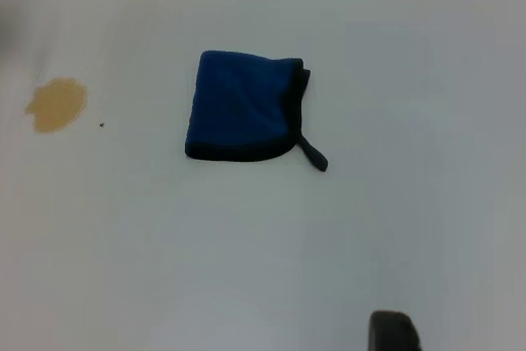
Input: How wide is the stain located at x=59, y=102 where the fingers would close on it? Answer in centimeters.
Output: 5.5 centimeters
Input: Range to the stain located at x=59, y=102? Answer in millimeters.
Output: 602 millimeters
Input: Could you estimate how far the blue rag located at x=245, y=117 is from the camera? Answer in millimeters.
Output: 579 millimeters
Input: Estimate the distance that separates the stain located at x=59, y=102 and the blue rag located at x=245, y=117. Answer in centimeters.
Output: 18.4 centimeters
